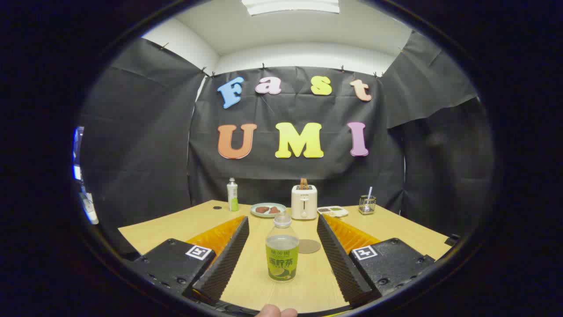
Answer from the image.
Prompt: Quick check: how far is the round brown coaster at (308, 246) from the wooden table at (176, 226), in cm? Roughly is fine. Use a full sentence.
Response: Measured point to point, the round brown coaster at (308, 246) and the wooden table at (176, 226) are 50 cm apart.

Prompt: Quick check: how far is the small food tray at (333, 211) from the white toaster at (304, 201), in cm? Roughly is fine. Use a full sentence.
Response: Measured point to point, the small food tray at (333, 211) and the white toaster at (304, 201) are 20 cm apart.

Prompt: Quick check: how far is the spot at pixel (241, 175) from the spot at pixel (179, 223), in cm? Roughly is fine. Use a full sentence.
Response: Measured point to point, the spot at pixel (241, 175) and the spot at pixel (179, 223) are 59 cm apart.

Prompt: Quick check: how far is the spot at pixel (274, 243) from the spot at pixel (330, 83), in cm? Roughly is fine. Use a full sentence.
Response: Measured point to point, the spot at pixel (274, 243) and the spot at pixel (330, 83) are 130 cm apart.

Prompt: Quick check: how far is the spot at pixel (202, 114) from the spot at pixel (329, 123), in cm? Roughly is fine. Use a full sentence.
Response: Measured point to point, the spot at pixel (202, 114) and the spot at pixel (329, 123) are 103 cm apart.

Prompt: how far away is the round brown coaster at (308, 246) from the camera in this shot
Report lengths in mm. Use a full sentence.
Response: From where the picture was taken, the round brown coaster at (308, 246) is about 358 mm away.

